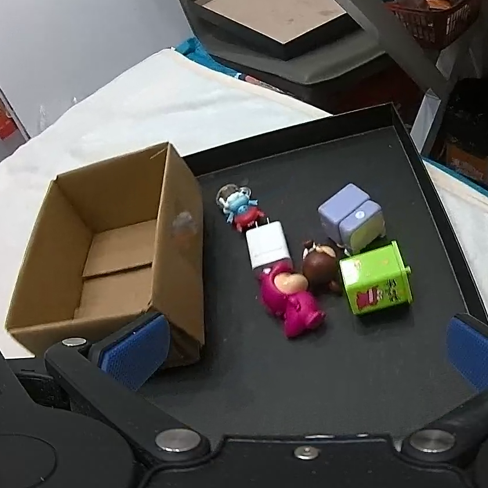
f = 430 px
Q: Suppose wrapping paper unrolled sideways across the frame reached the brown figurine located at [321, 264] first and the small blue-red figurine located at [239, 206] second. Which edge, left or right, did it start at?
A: right
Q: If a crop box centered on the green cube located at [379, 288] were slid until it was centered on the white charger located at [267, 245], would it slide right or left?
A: left
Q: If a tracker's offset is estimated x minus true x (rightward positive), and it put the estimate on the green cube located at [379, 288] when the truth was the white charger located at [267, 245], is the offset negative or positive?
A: positive
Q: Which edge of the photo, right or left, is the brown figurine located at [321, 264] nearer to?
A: right
